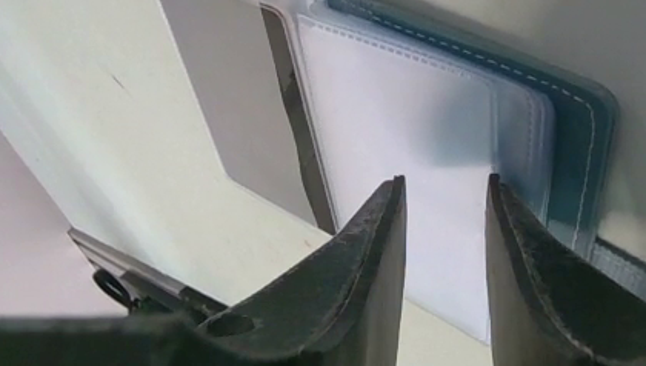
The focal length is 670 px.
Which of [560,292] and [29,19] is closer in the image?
[560,292]

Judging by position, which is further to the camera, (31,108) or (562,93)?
(31,108)

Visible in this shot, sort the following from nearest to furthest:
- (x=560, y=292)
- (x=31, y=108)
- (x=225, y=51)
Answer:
(x=560, y=292), (x=225, y=51), (x=31, y=108)

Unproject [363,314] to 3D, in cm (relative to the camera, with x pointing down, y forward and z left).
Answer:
(1.5, 7.8, -0.5)

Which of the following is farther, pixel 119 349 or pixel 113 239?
pixel 113 239

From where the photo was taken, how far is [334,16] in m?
0.152

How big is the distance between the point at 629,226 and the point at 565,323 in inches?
2.78

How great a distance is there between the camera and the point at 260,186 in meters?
0.243

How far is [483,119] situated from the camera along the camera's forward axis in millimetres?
134

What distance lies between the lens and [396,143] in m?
0.163

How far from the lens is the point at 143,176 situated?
1.374 feet

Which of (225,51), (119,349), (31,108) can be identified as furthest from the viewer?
(31,108)

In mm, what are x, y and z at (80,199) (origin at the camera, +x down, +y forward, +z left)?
(12, 650, 212)

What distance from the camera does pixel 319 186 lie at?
0.209 metres

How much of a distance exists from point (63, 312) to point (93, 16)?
25.60 inches

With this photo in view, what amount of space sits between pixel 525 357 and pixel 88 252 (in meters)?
0.762

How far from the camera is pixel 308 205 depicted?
0.735 ft

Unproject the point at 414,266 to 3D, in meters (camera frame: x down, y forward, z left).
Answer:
(0.024, 0.194, -0.027)

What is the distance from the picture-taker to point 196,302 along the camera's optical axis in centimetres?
54.1

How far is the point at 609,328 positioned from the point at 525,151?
6.8cm

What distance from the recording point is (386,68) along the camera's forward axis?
147mm

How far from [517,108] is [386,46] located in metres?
0.033

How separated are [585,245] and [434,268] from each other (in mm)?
56
